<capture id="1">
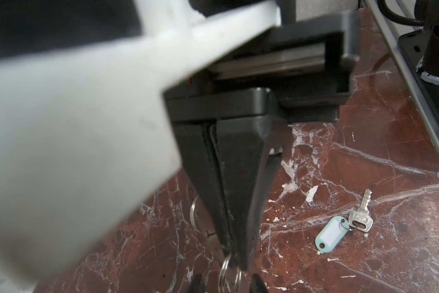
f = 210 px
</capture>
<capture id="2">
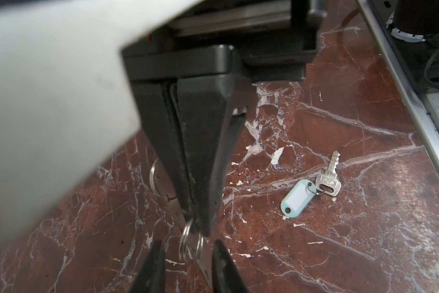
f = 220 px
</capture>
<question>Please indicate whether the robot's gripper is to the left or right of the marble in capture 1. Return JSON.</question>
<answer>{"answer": "left"}</answer>
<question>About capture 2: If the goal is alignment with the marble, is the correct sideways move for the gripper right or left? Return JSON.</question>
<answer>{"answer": "right"}</answer>
